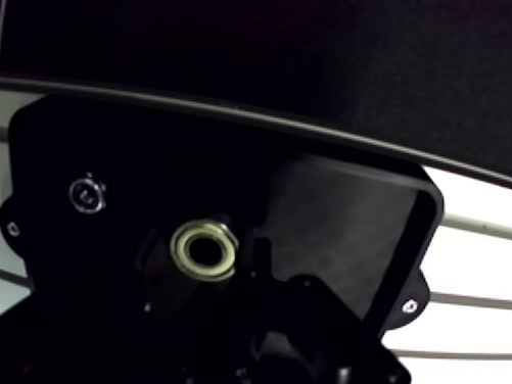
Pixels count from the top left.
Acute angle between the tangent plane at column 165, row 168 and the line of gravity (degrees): 89°
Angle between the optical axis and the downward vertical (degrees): 26°
